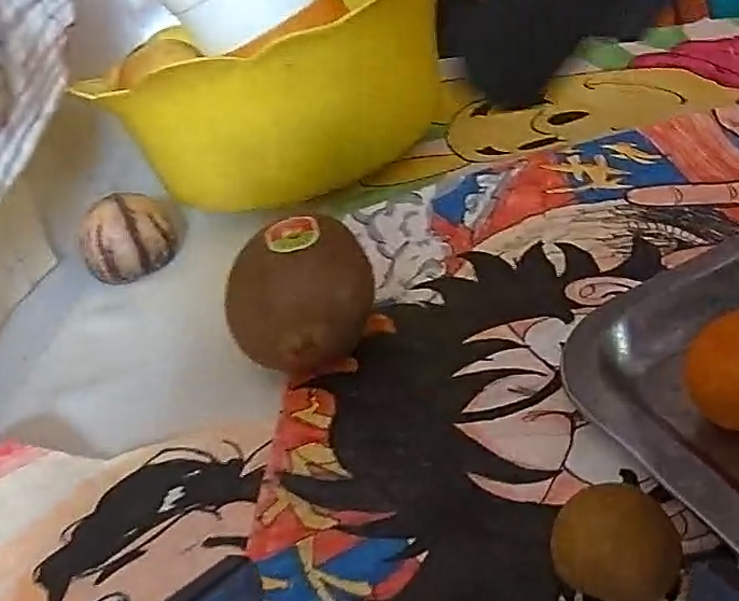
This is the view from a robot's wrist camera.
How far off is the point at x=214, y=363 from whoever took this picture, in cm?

~31.7 centimeters

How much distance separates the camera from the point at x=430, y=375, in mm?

~265 millimeters

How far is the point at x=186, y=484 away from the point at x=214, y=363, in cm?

~7.2 centimeters

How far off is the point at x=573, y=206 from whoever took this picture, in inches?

~12.5 inches

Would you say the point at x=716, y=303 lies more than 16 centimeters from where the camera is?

Yes

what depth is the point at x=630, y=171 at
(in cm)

~31.7 centimeters

